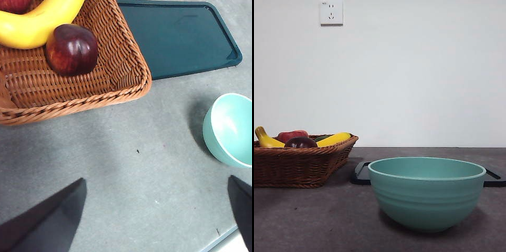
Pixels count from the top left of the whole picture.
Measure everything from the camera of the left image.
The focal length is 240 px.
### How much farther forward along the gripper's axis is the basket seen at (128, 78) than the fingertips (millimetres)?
~223 millimetres

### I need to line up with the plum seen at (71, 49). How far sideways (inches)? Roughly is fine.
left by 4 inches

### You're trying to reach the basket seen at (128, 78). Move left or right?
left

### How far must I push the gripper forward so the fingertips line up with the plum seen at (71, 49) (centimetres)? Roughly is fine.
~18 centimetres

